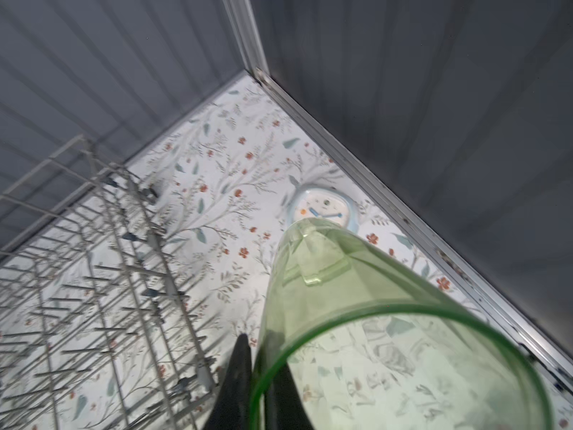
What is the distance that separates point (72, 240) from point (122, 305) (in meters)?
0.205

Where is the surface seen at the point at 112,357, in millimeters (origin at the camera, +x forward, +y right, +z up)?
(368, -285, -218)

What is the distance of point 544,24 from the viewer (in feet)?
0.515

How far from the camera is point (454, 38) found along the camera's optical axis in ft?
0.647

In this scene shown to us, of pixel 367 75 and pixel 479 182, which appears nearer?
pixel 479 182

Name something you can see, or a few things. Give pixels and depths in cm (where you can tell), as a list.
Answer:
- rack (77,261): 44.3 cm
- green tumbler (355,297)

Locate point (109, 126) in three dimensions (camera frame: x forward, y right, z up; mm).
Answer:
(461, -372, 174)

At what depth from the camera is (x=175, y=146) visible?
0.502m

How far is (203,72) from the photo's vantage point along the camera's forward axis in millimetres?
511

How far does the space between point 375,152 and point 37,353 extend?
678 mm

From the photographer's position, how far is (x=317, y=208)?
36.6cm

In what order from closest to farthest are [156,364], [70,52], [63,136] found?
[156,364] < [70,52] < [63,136]

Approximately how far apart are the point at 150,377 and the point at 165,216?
251mm

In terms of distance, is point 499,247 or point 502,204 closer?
point 502,204

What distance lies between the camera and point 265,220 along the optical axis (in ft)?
1.336

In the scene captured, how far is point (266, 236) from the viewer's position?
398 mm

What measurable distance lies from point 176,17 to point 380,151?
419mm

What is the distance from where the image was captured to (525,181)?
8.97 inches
